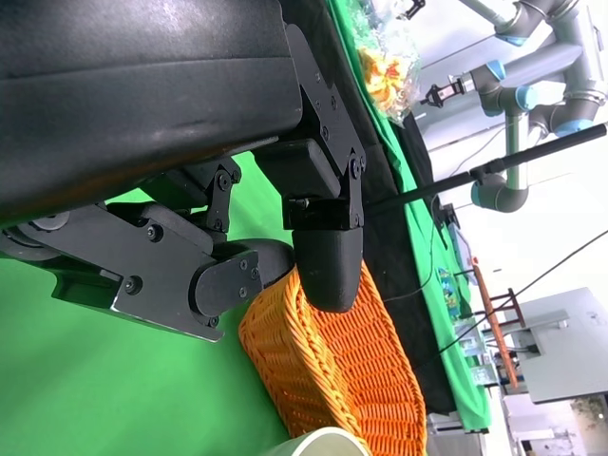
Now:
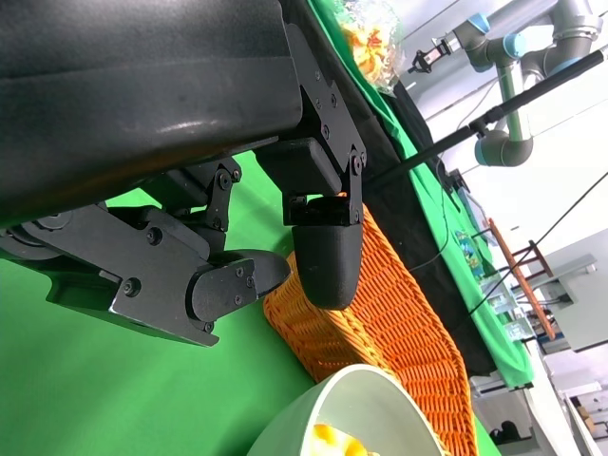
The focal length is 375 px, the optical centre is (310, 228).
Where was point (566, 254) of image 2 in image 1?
[542, 306]
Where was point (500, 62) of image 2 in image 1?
[509, 110]
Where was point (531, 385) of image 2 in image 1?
[487, 431]
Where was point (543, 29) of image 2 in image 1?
[556, 86]
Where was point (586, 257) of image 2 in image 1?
[560, 313]
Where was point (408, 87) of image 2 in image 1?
[417, 117]
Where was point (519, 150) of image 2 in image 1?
[514, 197]
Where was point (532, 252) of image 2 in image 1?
[510, 301]
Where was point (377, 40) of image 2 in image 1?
[395, 72]
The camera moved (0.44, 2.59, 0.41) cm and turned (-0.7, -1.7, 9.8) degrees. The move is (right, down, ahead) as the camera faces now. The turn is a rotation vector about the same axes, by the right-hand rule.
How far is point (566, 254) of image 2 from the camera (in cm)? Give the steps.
Match in image 1: (542, 306)
Lens distortion: small
Corrected for the turn = (542, 306) rotated by (0.7, 1.7, -9.8) degrees = (567, 260)
Parallax in y = 260 - 254 = 6 px, too small to triangulate
Depth: about 150.8 cm
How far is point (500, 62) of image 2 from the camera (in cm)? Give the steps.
Match in image 1: (509, 110)
Lens distortion: small
Corrected for the turn = (509, 110) rotated by (0.7, 1.7, -9.8) degrees = (500, 69)
Parallax in y = 69 - 62 = 7 px, too small to triangulate
Depth: about 122.5 cm
